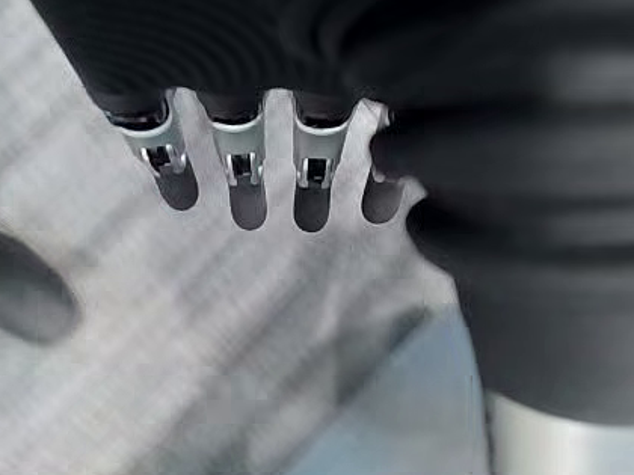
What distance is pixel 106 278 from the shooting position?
1.596ft

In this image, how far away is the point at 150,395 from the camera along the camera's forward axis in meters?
0.505

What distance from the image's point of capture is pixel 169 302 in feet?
1.671

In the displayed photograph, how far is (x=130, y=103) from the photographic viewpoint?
0.360 feet

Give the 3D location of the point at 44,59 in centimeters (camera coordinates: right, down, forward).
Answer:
(-25.8, -16.8, 45.3)

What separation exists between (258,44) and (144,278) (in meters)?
0.462

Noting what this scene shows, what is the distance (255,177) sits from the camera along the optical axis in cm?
18.3

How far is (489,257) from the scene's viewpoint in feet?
0.213

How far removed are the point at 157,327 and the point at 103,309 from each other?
5.9cm

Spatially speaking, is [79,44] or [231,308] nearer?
[79,44]

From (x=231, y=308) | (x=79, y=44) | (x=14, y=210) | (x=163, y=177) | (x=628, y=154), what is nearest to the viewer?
(x=628, y=154)

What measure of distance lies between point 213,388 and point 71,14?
492 mm

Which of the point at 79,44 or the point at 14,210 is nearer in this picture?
the point at 79,44

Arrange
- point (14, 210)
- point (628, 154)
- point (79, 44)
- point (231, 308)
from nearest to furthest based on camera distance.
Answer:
point (628, 154)
point (79, 44)
point (14, 210)
point (231, 308)

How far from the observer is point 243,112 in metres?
0.141

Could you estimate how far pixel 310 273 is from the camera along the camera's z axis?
0.557 meters

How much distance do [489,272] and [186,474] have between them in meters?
0.493

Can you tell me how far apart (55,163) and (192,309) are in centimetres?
20.2

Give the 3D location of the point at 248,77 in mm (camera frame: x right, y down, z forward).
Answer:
(-13, -29, 88)

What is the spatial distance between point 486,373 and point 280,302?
0.482 m

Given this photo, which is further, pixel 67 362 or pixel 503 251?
pixel 67 362

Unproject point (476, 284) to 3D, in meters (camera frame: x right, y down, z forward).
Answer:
(0.023, 0.007, 0.069)

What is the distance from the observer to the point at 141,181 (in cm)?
48.9
